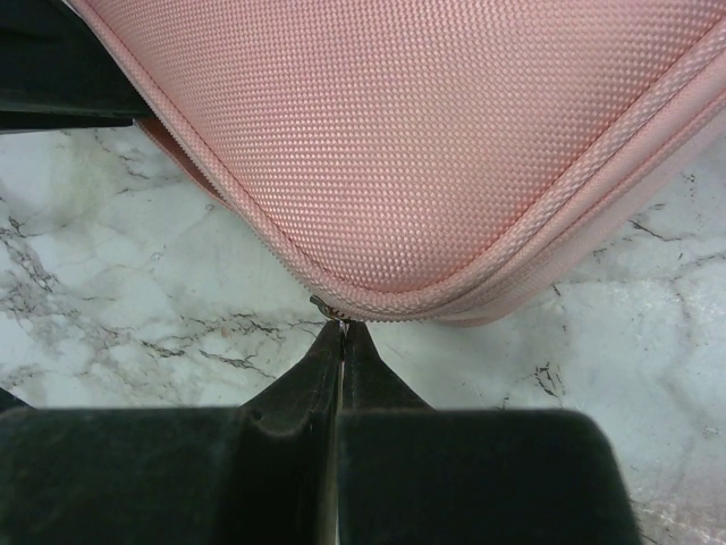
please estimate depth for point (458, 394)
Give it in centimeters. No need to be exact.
Its depth is about 18 centimeters.
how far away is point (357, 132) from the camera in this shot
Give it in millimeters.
Roughly 99 millimeters.
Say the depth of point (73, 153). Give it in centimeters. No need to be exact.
It's about 29 centimeters away.
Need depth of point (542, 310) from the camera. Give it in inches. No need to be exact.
It's 7 inches away.
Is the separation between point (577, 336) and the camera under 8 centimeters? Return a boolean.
false
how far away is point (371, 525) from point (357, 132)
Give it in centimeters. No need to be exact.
It's about 9 centimeters.
